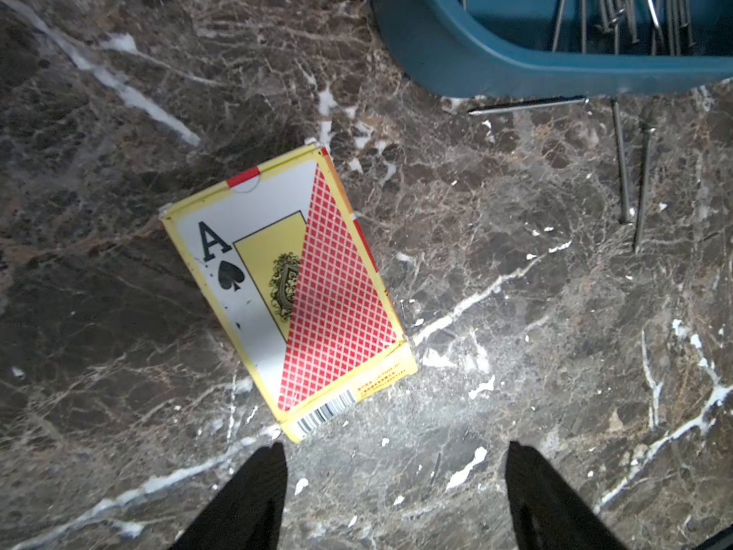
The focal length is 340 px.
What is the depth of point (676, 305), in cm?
23.9
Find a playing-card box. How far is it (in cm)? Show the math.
Pixel: (267, 234)
Endpoints: (237, 175), (364, 397)
Apparent span = √((364 − 237)² + (397 − 175)²) = 256 px
Real span ≈ 10.2 cm
Distance from the camera = focal length × real span ÷ apparent span = 340 × 10.2 ÷ 256 = 13.5 cm
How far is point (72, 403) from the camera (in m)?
0.136
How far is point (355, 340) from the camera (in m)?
0.150
